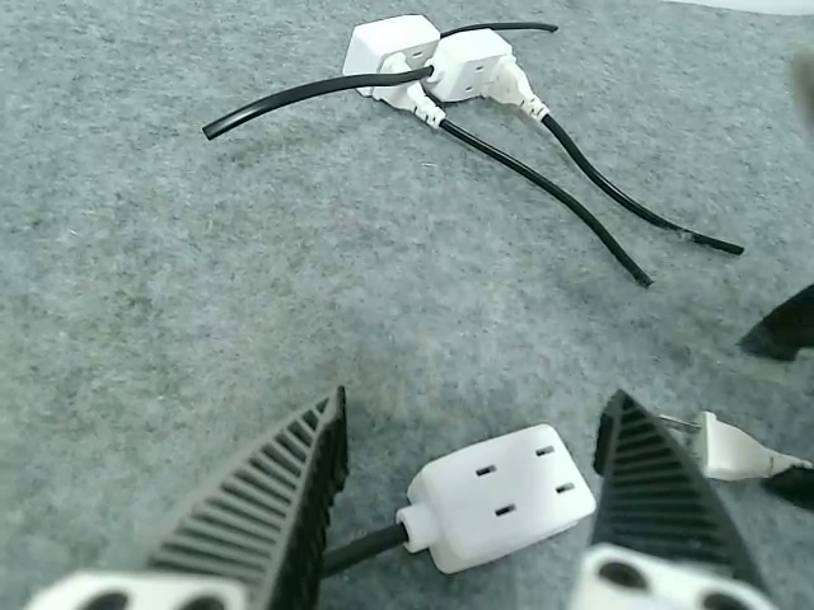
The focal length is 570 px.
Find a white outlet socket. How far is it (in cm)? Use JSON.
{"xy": [503, 500], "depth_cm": 16.4}
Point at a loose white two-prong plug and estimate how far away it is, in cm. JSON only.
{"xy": [731, 447], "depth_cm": 21.0}
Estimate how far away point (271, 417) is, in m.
0.181
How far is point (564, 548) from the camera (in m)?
0.181
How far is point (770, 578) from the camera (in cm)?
19.1
